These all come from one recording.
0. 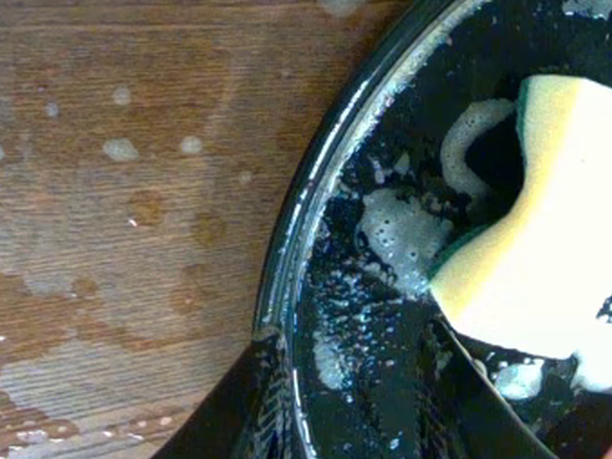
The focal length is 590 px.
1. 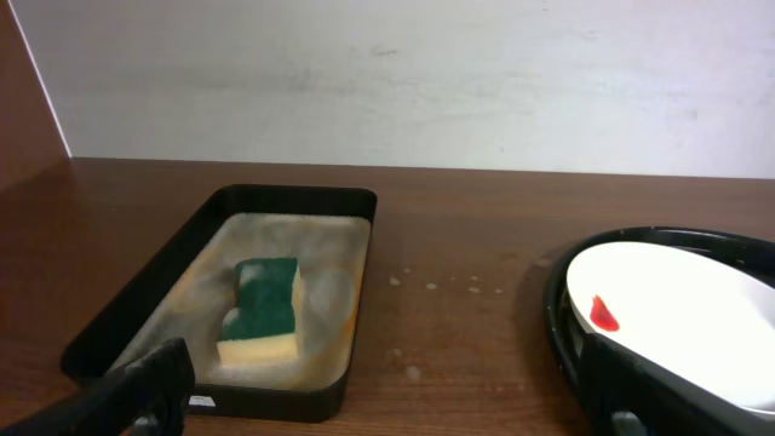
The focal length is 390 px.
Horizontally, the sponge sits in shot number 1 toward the left.
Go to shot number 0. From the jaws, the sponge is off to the right as seen in the photo.
